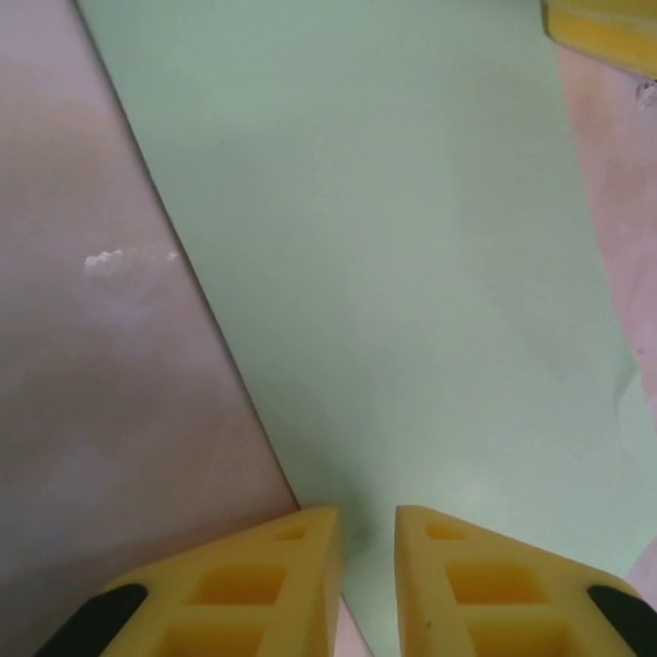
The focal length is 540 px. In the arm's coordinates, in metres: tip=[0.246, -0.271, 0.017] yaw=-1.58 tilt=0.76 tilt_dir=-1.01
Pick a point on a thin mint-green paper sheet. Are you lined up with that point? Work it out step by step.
Thin mint-green paper sheet: pixel (363, 164)
Spot straight below the gripper: (350, 521)
Error right in the image ≈ 0.001 m
Error up in the image ≈ 0.063 m
Image right, in the arm's axes = (cos(yaw), sin(yaw)) = (cos(-1.58), sin(-1.58)) = (-0.009, -1.000)
Image up, in the arm's axes = (-sin(yaw), cos(yaw)) = (1.000, -0.009)
Move = error right × image right + error up × image up = 0.001 × (-0.009, -1.000) + 0.063 × (1.000, -0.009) = (0.063, -0.002) m
New position = tip + move = (0.246, -0.271) + (0.063, -0.002) = (0.309, -0.273) m
Distance to move = √(0.063² + (-0.002)²) = 0.063 m
Lined up (within 0.02 m)? 0.063 ≥ 0.02, so no
